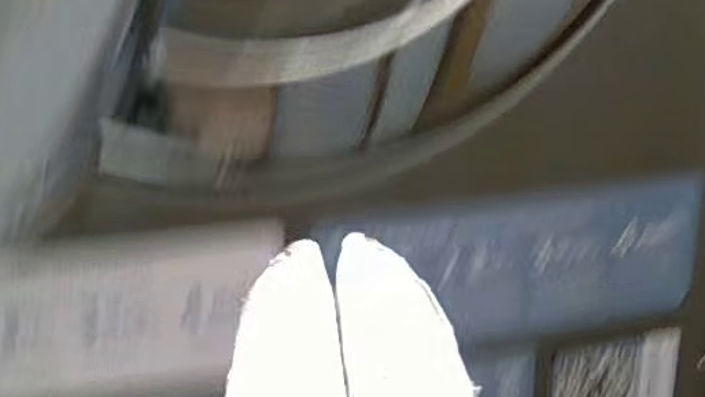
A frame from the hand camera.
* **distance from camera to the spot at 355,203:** 56 cm
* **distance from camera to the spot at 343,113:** 54 cm
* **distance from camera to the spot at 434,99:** 56 cm
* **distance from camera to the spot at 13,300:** 52 cm
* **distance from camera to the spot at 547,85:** 58 cm
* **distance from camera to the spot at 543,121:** 58 cm
